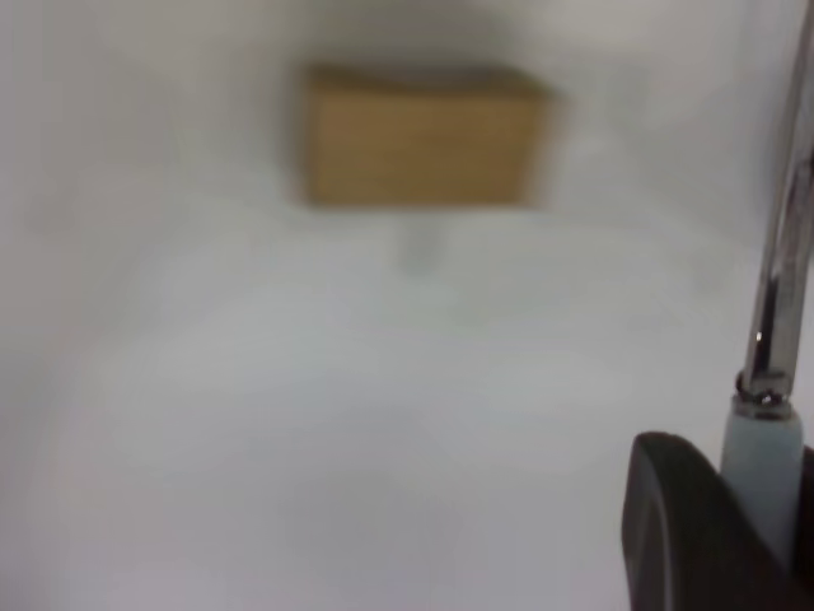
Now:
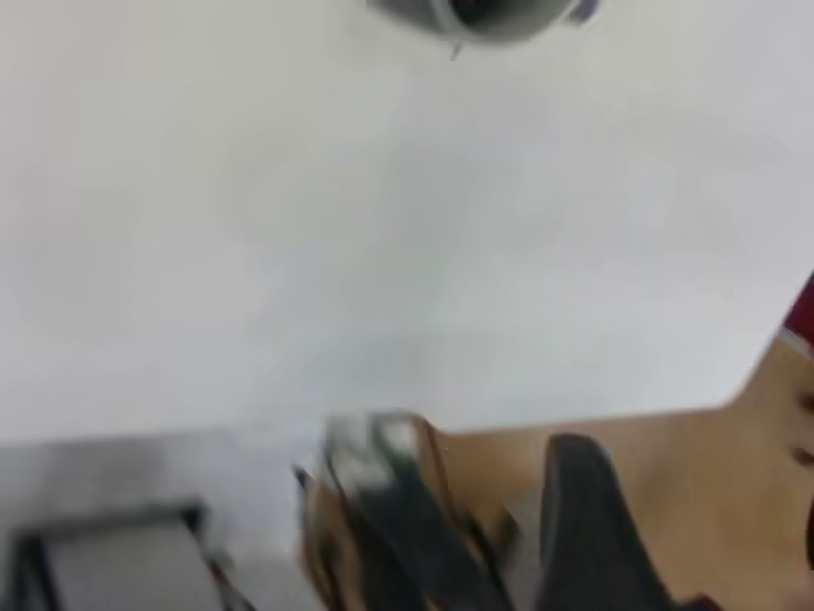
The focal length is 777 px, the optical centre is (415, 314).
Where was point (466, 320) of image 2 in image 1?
out of view
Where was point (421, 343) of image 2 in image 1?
out of view
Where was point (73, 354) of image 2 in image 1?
out of view
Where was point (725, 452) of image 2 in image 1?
out of view
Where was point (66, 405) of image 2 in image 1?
out of view
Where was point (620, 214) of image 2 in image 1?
out of view
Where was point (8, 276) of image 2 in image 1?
[374, 578]
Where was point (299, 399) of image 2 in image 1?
out of view
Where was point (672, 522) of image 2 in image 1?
out of view
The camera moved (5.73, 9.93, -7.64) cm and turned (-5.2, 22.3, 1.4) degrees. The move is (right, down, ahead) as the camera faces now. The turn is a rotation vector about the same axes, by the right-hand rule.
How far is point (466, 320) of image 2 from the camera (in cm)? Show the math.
Match in image 1: out of view, so can't triangulate
Estimated depth ~ 55.7 cm
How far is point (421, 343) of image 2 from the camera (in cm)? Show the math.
Match in image 1: out of view, so can't triangulate
Estimated depth ~ 54.8 cm
